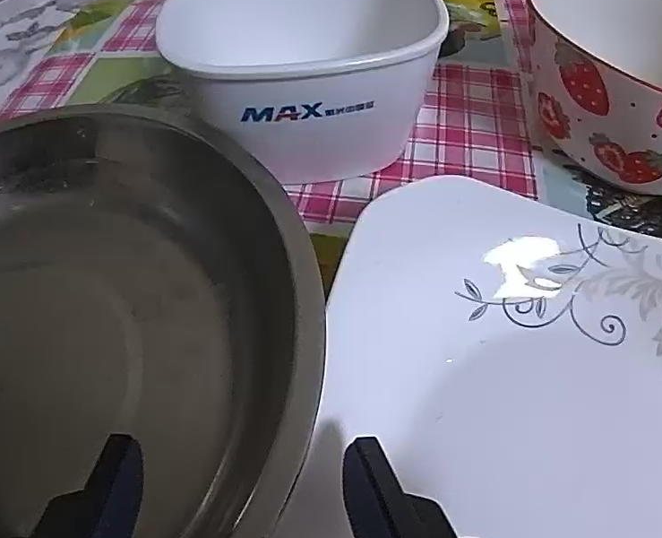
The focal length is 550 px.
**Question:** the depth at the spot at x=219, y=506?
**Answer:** 5.3 inches from the camera.

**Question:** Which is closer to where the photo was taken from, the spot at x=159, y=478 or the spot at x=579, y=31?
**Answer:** It looks like the spot at x=159, y=478 is nearer.

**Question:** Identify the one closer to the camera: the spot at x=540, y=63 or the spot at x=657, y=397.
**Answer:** The spot at x=657, y=397 is closer.

